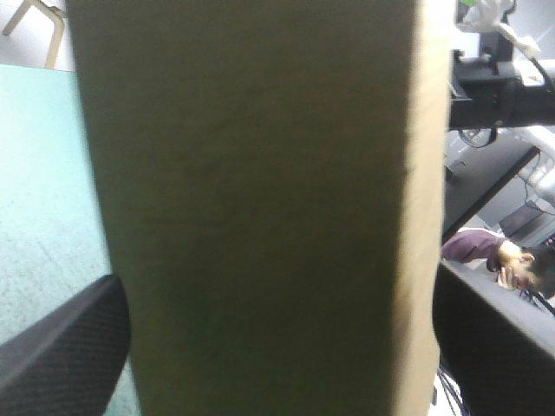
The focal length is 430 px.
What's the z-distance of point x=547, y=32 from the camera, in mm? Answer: The depth is 2183 millimeters.
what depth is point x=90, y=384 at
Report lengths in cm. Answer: Somewhere near 9.7 centimeters.
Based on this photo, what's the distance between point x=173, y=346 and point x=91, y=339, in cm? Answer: Around 2.7 centimeters.
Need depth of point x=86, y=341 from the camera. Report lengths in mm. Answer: Looks like 95 millimeters.
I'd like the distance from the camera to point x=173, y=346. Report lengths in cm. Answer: Its depth is about 11.9 centimeters.
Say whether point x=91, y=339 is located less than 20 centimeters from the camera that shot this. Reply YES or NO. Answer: YES
